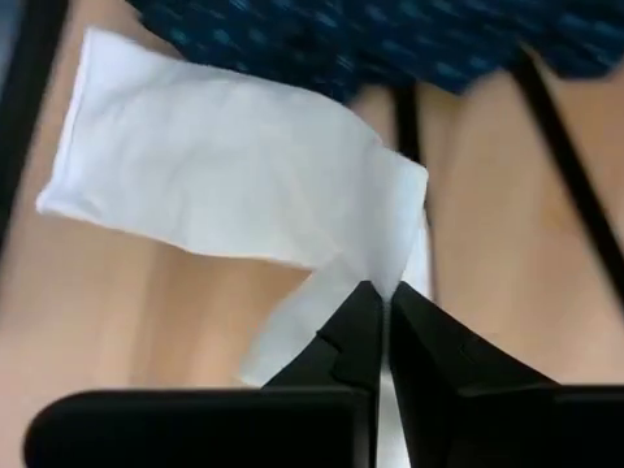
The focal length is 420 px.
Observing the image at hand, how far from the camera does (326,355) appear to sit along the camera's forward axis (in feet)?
0.223

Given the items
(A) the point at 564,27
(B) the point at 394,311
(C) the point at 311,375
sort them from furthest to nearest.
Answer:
(A) the point at 564,27 → (B) the point at 394,311 → (C) the point at 311,375

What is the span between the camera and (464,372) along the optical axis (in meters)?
0.059

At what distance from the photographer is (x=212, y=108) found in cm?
17.2

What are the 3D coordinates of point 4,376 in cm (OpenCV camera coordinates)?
(-13.2, 6.2, 19.4)

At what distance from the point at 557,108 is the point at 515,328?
0.338 ft

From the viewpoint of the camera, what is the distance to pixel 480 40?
171 millimetres

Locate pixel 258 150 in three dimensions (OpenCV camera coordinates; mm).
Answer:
(-21, -33, 172)

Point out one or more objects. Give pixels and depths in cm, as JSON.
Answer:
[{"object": "white sock", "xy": [230, 170], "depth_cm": 17.4}]

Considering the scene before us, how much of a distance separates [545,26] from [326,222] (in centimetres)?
12.7

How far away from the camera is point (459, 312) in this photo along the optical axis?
18.7cm

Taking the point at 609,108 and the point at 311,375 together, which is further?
the point at 609,108

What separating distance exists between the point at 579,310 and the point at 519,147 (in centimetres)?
8.0

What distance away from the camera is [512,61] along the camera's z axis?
0.604ft

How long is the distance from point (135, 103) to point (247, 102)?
45 millimetres

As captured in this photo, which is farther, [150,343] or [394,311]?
[150,343]

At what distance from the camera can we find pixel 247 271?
0.628ft

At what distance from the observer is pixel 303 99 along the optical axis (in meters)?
0.170
